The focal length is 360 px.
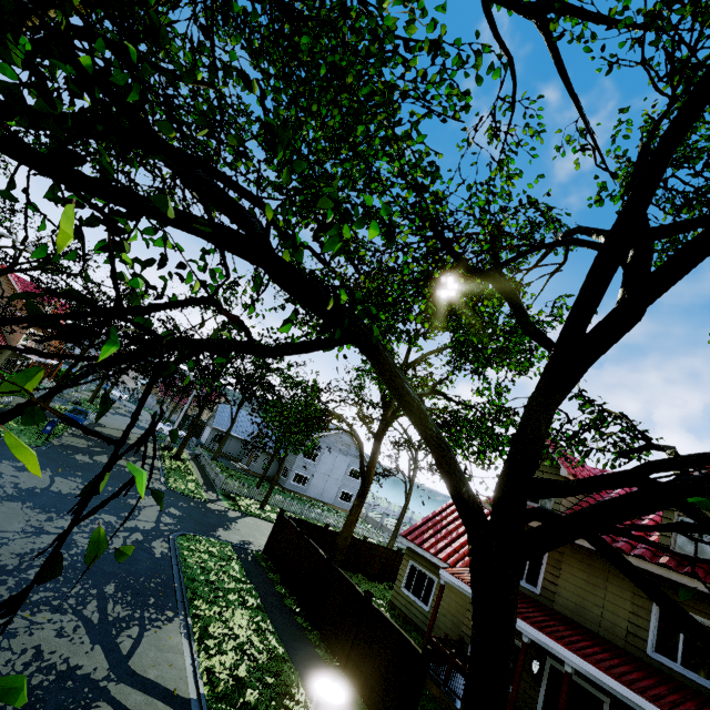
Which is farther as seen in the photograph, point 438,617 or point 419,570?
point 419,570

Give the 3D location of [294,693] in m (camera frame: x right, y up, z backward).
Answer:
(-1.50, -8.42, -8.82)

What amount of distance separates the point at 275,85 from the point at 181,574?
15.7 metres

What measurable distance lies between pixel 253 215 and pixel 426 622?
18498 millimetres

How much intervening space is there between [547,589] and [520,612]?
6.33 feet

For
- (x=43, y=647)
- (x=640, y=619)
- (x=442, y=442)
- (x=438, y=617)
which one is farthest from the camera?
(x=438, y=617)

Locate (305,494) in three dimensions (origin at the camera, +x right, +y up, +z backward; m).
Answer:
(-5.91, -16.68, -42.53)

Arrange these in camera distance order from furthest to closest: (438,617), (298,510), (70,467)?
(298,510), (70,467), (438,617)

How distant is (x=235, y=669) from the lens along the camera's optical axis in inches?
353

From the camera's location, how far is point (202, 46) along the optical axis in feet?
28.9

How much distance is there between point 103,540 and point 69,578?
473 inches

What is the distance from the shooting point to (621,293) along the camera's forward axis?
5.71 metres

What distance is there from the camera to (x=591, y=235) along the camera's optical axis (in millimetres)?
8016

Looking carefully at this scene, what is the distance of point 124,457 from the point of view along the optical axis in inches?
1029

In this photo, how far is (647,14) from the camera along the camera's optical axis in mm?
6168

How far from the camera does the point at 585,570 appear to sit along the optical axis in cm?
1132

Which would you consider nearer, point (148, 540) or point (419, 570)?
point (148, 540)

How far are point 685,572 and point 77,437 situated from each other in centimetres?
3358

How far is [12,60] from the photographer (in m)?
1.25

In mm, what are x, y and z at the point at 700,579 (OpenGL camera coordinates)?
(2335, -1518, -2398)

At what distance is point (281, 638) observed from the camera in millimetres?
11203

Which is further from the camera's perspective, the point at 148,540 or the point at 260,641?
the point at 148,540

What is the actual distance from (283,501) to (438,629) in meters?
18.5
